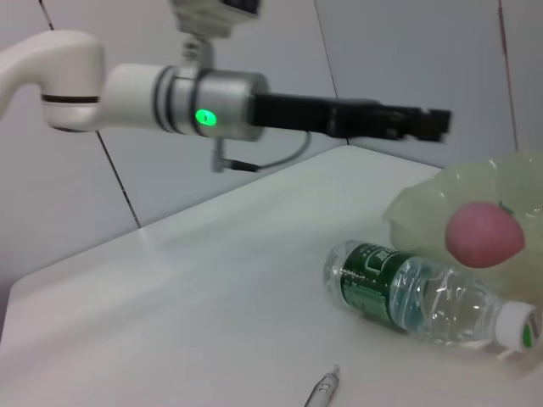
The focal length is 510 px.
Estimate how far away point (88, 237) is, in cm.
83.0
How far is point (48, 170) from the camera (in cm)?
78.1
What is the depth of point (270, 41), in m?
0.852
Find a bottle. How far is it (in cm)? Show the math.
Position in the image: (428, 298)
Edge pixels: (419, 337), (445, 265)
Apparent size = √((445 - 419)² + (337 - 265)²) = 77 px
True size ≈ 6.0 cm
Depth = focal length · true size / apparent size = 510 · 6.0 / 77 = 39.7 cm
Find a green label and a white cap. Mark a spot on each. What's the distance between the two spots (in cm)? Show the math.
Green label: at (370, 267), depth ≈ 42.6 cm
White cap: at (517, 331), depth ≈ 33.8 cm
Difference in the image plane ≈ 8.5 cm
Depth difference = 42.6 - 33.8 = 8.8 cm
Straight-line distance = √(difference in the image plane² + depth difference²) = √(8.5² + 8.8²) = 12.2 cm
